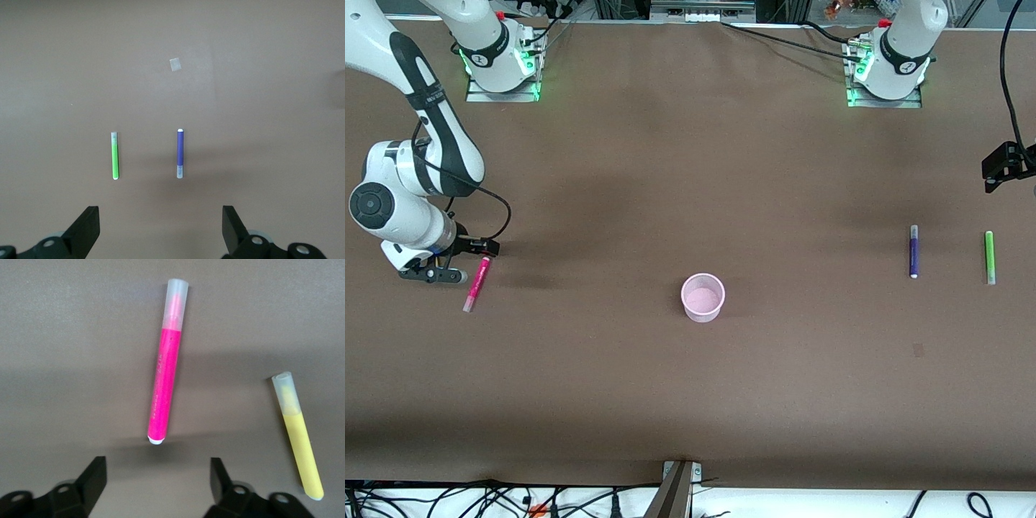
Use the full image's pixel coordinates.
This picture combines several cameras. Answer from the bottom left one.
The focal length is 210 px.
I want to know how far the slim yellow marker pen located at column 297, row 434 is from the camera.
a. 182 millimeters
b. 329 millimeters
a
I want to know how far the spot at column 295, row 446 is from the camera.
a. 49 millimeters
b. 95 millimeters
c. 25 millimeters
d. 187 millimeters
d
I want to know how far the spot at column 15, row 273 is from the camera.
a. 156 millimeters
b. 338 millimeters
a
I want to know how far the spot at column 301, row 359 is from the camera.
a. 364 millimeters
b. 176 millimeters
b
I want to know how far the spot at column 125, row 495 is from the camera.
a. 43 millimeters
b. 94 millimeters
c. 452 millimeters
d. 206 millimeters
d
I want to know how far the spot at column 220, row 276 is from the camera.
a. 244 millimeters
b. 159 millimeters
b
